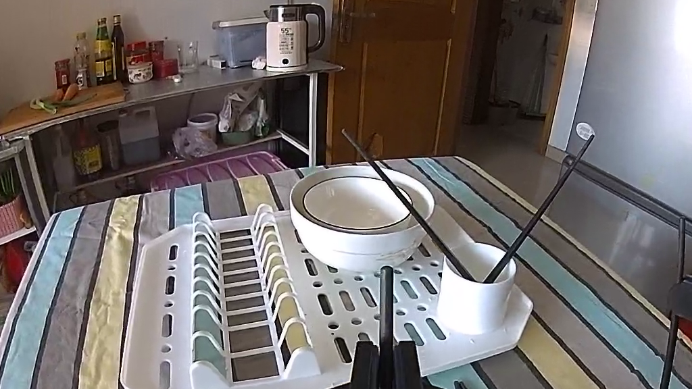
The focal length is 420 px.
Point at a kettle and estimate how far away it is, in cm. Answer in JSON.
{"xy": [286, 30], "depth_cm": 122.3}
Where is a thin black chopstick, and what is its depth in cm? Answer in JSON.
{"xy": [425, 222], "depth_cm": 39.2}
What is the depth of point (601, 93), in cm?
95.4
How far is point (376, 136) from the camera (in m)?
1.819
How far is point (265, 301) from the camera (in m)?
0.398
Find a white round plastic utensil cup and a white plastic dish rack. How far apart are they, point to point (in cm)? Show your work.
White round plastic utensil cup: at (470, 308), depth ≈ 36.6 cm
White plastic dish rack: at (241, 323), depth ≈ 37.3 cm
Difference across the image ≈ 21.3 cm
Depth difference = 37.3 - 36.6 = 0.7 cm
Straight-line distance = sqrt(difference across the image^2 + depth difference^2) = sqrt(21.3^2 + 0.7^2) = 21.3 cm
